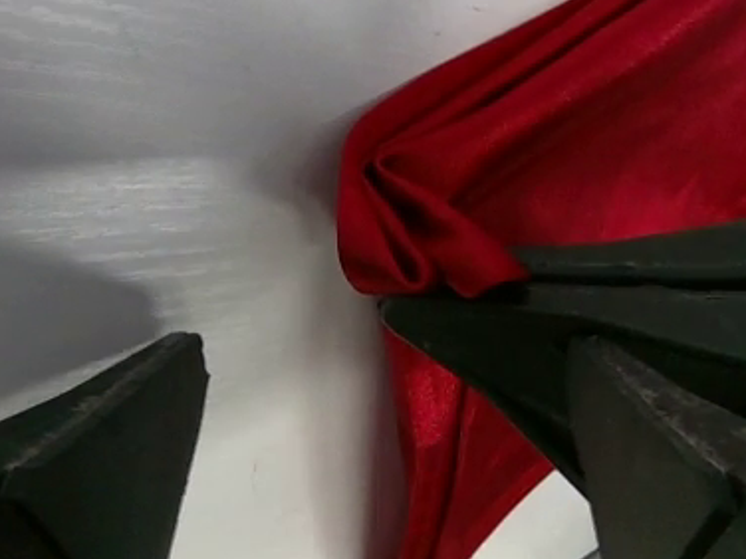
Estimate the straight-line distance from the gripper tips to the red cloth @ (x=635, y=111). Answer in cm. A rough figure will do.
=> 11 cm.
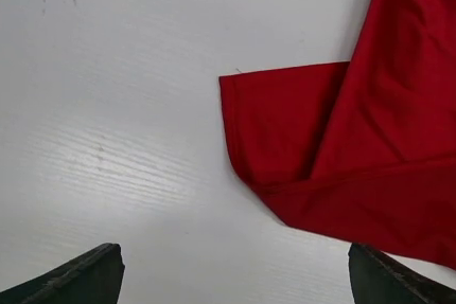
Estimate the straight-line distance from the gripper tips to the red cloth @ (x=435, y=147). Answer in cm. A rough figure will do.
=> 26 cm.
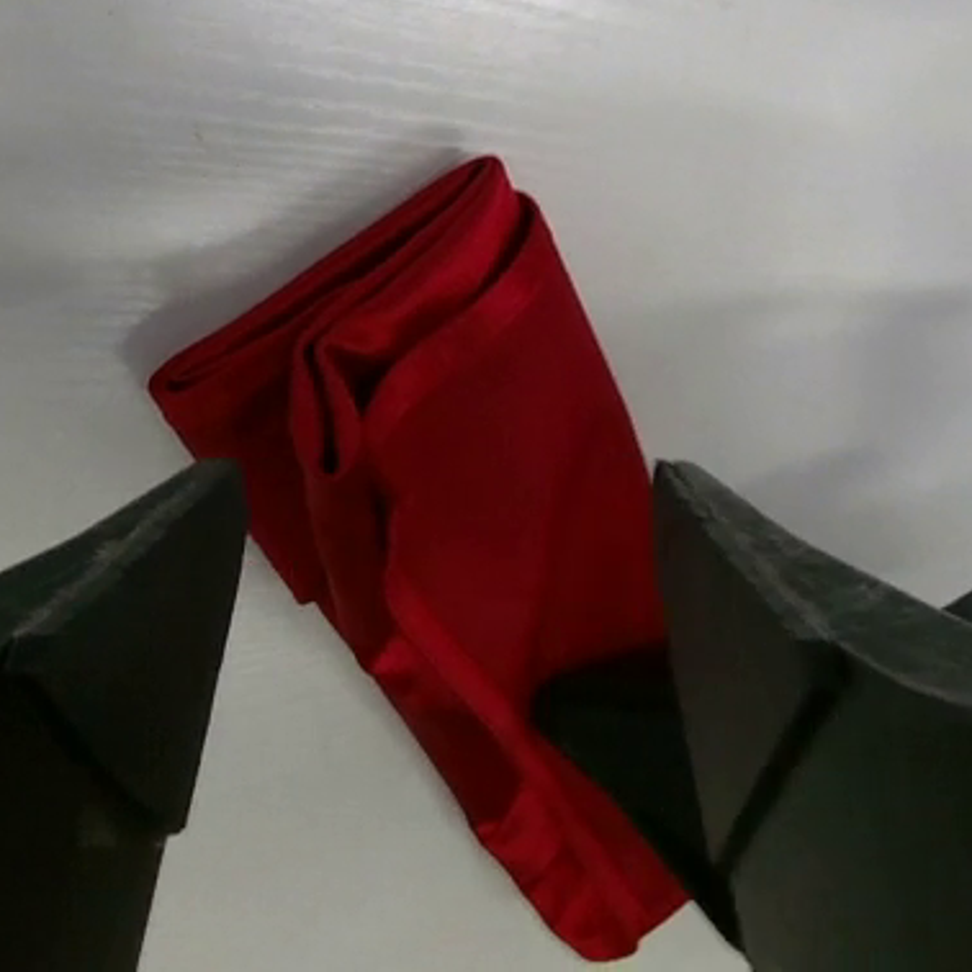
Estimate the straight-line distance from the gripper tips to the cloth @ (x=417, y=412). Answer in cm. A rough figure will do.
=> 6 cm.
